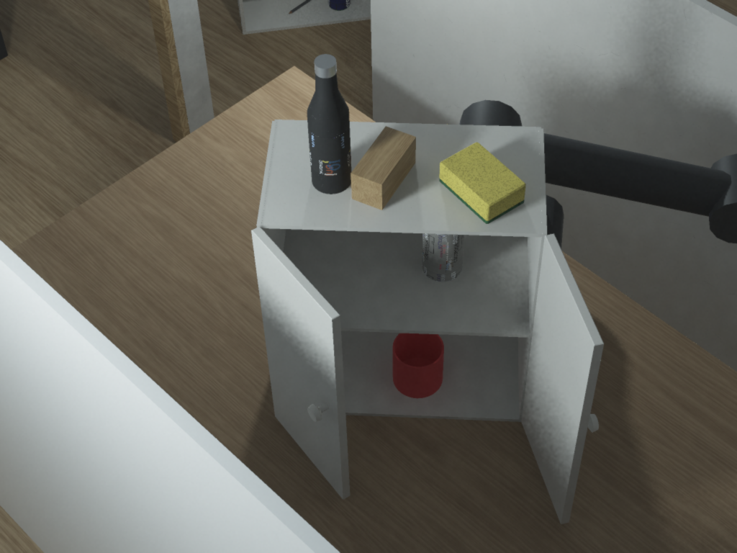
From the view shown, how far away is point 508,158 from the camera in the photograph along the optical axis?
6.624ft

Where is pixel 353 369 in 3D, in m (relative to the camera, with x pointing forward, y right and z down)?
(2.360, -0.027, 0.164)

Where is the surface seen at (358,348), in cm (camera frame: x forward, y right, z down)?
(239.0, -1.9, 12.8)

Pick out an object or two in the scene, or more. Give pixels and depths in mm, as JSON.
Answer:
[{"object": "block", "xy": [383, 168], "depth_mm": 1934}, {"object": "sponge", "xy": [482, 182], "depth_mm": 1932}]

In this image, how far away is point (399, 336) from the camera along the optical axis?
2.299 metres

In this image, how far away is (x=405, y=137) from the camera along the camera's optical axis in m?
1.974

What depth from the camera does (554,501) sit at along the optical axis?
2.172m

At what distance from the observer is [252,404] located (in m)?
2.326

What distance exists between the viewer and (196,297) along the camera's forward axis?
248.1 centimetres

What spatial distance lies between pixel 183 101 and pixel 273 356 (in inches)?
62.82

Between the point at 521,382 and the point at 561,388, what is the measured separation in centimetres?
27.0

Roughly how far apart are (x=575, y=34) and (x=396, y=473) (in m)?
0.912

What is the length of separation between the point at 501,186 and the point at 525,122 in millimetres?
915

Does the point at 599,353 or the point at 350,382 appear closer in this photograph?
the point at 599,353

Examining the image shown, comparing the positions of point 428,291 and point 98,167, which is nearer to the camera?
point 428,291

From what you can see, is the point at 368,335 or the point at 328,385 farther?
the point at 368,335

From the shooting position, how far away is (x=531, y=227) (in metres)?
1.929

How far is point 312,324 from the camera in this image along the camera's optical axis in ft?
6.249
